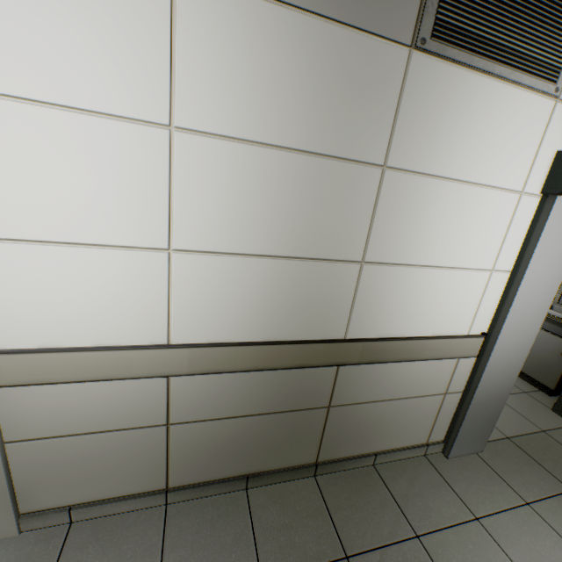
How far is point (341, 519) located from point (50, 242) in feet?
7.32

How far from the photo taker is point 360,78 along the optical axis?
1247 mm

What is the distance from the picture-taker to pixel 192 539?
1.59m

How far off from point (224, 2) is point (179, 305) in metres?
1.22

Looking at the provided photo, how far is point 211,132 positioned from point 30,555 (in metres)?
2.27

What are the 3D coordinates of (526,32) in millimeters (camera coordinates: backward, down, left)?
(-1376, -1219, -1202)

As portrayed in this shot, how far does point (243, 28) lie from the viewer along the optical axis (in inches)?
42.3

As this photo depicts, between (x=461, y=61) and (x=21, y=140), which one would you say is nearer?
(x=21, y=140)

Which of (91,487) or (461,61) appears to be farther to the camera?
(91,487)

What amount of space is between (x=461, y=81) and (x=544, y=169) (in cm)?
84

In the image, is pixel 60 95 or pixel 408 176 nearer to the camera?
pixel 60 95

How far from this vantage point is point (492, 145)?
155cm

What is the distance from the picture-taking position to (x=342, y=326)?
5.52 ft

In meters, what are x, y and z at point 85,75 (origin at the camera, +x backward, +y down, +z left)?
(-0.99, -0.73, 0.69)

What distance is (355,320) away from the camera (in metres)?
1.70

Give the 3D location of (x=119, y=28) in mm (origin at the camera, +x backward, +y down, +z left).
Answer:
(-978, -878, 561)

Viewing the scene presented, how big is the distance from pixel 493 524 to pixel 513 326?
4.40 feet

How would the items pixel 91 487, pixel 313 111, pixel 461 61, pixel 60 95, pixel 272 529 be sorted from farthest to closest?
1. pixel 272 529
2. pixel 91 487
3. pixel 461 61
4. pixel 313 111
5. pixel 60 95

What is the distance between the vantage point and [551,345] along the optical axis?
133 inches

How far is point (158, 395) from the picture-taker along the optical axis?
150cm

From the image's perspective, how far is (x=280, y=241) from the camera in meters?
1.40

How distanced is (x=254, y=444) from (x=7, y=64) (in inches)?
83.0

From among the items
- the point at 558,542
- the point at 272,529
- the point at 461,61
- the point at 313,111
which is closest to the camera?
the point at 313,111
